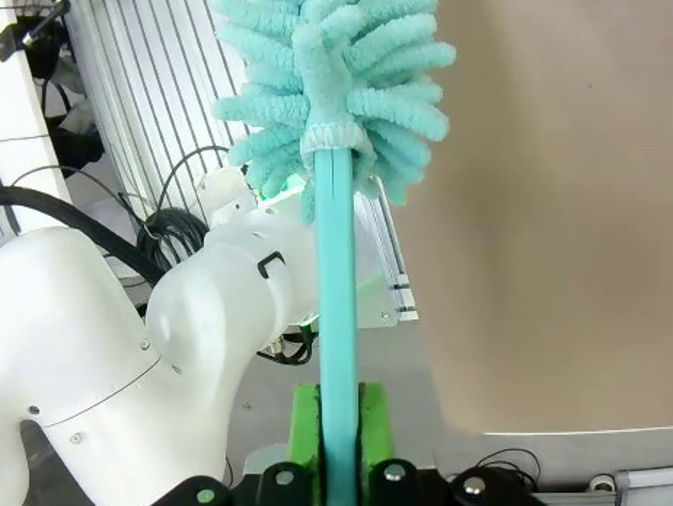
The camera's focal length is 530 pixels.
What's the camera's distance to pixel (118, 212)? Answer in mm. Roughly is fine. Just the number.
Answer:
767
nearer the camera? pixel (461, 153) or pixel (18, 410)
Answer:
pixel (18, 410)
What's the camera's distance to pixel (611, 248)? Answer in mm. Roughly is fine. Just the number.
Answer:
369
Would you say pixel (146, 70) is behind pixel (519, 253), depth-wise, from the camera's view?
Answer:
Yep.
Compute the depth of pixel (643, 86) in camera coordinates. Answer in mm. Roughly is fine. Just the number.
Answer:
312
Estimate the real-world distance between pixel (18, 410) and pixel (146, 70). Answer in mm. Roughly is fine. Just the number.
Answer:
543
